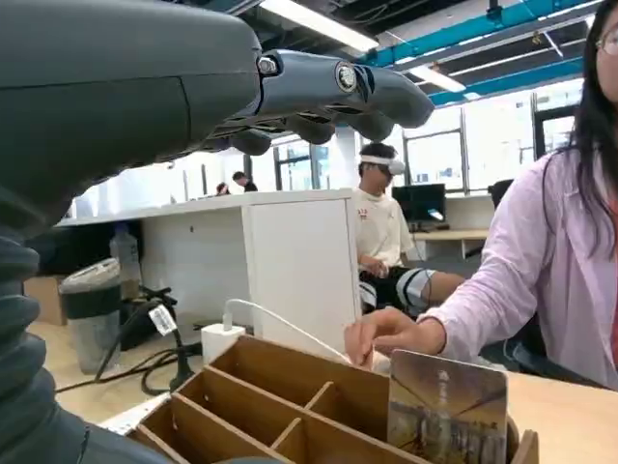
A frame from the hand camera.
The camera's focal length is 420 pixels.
Depth estimate for the card at (x=447, y=407), please. I need it in centimeters. Roughly is fine.

17cm

What's the distance to the spot at pixel (x=96, y=305) from the camera position? I need it in centimeters. Roughly is fine.

64cm

Measure how far the card at (x=447, y=407) and the spot at pixel (x=49, y=249) are from each other. I need it in centimeters. Roughly is fine.

106cm

